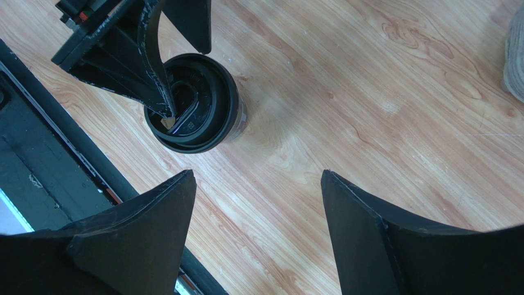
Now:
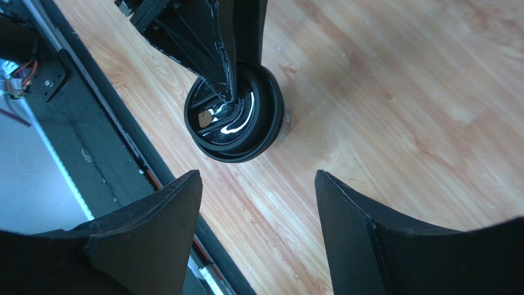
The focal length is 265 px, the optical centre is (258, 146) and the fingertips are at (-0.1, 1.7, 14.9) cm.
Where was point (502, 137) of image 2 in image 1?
[421, 123]
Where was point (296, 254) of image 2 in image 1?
[264, 250]
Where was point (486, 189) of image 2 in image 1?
[415, 167]
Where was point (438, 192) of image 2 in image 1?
[379, 175]
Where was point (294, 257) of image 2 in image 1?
[263, 253]
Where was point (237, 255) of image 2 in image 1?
[207, 260]
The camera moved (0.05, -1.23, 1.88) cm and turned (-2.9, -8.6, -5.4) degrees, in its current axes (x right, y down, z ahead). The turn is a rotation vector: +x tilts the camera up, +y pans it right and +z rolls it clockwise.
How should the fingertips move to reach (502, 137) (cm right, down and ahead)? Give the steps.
In image 1: (421, 123)
Lens distortion: small
With the camera's turn undone = (421, 123) rotated by (2.9, 8.6, 5.4) degrees = (485, 125)
Disparity in x = 485 - 502 = -17 px
Pixels from centre = 485 - 258 = 227 px
Depth = (focal length * move right - pixels from centre * move ahead) / disparity = (265 * 0.05 - 227 * 1.88) / (-17) = (13.25 - 426.76) / (-17) = -413.51 / (-17) = 24.3 cm
Right of the camera ≈ 22.7 cm
Down from the camera ≈ -0.8 cm
From the fingertips = (right, down, depth) - fingertips = (22.7, -0.8, 24.3) - (-0.1, 1.7, 14.9) = (22.8, -2.5, 9.4) cm
Would closing now pinch that exact spot? no
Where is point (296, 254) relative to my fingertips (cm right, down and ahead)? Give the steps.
In image 1: (264, 250)
Lens distortion: small
With the camera's turn undone = (264, 250) rotated by (2.9, 8.6, 5.4) degrees = (294, 238)
Disparity in y = 238 - 254 = -16 px
Pixels from centre = 238 - 146 = 92 px
Depth = (focal length * move down - pixels from centre * move ahead) / disparity = (265 * (-1.23) - 92 * 1.88) / (-16) = (-325.95 - 172.96) / (-16) = -498.91 / (-16) = 31.2 cm
Right of the camera = (x - centre x) * depth / focal length = (296 - 258) * 31.2 / 265 = 4.5 cm
Down from the camera = (y - centre y) * depth / focal length = (254 - 146) * 31.2 / 265 = 12.7 cm
From the fingertips = (right, down, depth) - fingertips = (4.5, 12.7, 31.2) - (-0.1, 1.7, 14.9) = (4.6, 11.0, 16.3) cm
Would closing now pinch that exact spot? no
